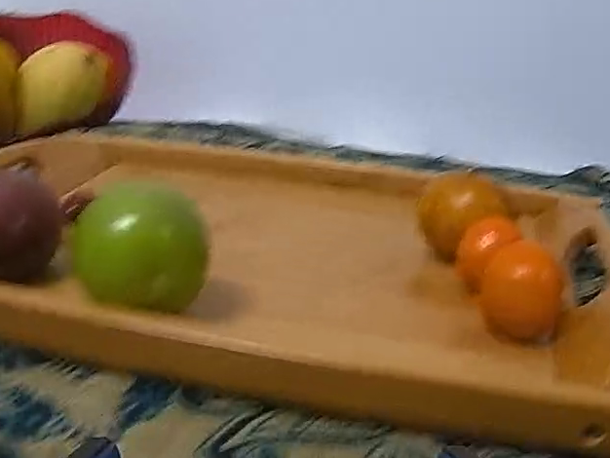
1. From the middle of the image, which direction, right or left, should a sideways sweep go so that it reaches the border having never met the tangerine located at (521, 284)?
Left.
2. If the tangerine located at (521, 284) were slid straight up to the top edge of the photo, would it still be in the right half?
Yes.
